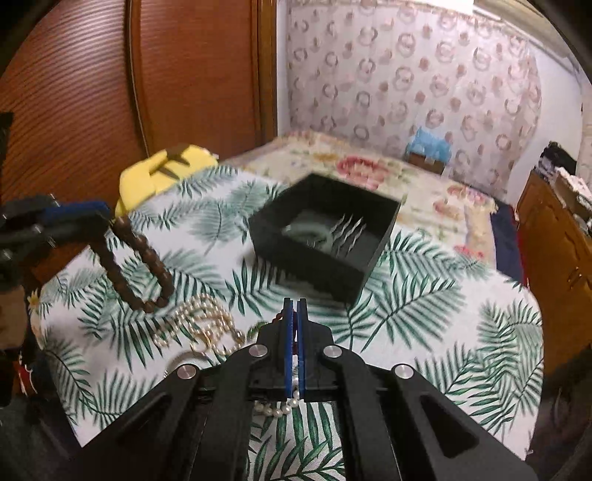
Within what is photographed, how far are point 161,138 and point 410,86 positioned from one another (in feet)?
5.94

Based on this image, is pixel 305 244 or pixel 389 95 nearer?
pixel 305 244

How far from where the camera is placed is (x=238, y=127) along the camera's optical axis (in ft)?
3.63

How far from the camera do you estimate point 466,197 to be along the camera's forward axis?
92.4cm

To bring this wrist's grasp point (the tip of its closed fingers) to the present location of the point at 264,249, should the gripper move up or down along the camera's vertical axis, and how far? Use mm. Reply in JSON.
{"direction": "up", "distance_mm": 36}

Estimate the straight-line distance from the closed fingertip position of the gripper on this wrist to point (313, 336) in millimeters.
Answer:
39

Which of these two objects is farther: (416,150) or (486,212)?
(416,150)

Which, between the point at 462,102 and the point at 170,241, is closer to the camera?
the point at 170,241

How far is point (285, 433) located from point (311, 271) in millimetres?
150

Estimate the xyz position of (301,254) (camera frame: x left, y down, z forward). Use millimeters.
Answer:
(-6, 5, 212)

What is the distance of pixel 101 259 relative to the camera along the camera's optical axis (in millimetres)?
114

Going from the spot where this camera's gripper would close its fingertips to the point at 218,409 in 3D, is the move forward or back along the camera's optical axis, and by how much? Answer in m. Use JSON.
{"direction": "back", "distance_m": 0.080}

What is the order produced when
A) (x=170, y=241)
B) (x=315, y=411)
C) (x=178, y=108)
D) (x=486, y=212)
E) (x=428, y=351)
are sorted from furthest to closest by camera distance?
1. (x=486, y=212)
2. (x=178, y=108)
3. (x=170, y=241)
4. (x=428, y=351)
5. (x=315, y=411)

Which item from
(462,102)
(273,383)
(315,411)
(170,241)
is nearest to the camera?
(273,383)

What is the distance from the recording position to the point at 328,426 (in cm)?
13.7

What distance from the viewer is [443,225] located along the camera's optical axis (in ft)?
2.51

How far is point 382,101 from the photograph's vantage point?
1520 millimetres

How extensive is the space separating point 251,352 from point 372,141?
2.13m

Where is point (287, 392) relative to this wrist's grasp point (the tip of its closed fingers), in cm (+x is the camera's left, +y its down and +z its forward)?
(0.4, 1.0, -6.4)

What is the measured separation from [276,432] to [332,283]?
0.470 feet

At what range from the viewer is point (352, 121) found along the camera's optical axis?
1.77m

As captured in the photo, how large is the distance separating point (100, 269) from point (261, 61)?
133.0cm

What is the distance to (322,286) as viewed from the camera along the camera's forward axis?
226mm

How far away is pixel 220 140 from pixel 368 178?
774 mm

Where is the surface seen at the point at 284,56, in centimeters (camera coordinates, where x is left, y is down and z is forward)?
(9.8, -186.4, 161.3)

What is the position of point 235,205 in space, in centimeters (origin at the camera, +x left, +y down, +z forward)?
(9.2, -7.0, 34.5)

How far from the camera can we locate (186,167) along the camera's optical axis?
2.111 ft
